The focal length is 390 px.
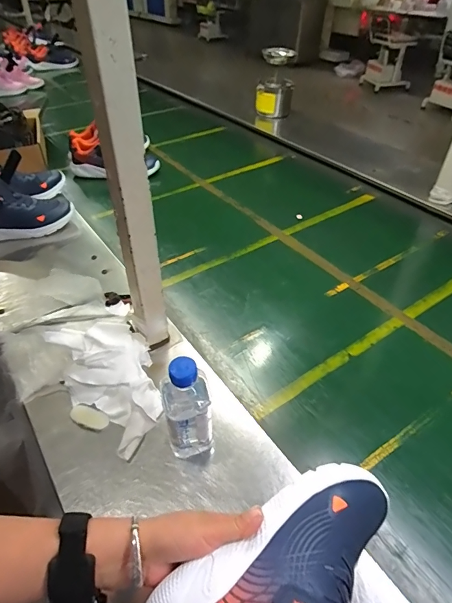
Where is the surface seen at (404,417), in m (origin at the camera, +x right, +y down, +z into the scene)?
(0.269, 0.174, 0.598)

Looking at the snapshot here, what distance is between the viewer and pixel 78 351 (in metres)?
0.59

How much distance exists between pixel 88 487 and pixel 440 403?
52.7 cm

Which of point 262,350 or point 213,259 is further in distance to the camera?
point 213,259

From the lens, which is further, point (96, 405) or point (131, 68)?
point (96, 405)

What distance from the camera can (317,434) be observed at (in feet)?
1.88

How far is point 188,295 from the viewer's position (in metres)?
0.79

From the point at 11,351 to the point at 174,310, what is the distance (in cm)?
29.2

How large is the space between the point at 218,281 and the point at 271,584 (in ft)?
1.86

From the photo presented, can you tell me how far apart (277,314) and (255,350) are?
0.11 m

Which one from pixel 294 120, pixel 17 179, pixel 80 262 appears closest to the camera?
pixel 80 262

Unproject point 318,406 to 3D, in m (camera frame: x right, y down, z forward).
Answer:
(0.142, 0.163, 0.609)

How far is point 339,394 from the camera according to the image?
628mm

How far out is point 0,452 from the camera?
0.67 m

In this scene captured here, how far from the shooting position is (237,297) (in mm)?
783

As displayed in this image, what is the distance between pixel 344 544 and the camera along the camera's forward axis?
14.55 inches

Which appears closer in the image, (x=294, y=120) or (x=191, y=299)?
(x=191, y=299)

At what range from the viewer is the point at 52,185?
1.01 m

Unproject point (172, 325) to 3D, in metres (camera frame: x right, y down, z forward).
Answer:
(-0.096, 0.043, 0.690)

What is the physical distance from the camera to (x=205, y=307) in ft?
2.51

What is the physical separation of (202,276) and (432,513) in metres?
0.55

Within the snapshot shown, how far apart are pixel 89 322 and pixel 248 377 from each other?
274mm

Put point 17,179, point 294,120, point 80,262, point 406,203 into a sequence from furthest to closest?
point 294,120
point 406,203
point 17,179
point 80,262
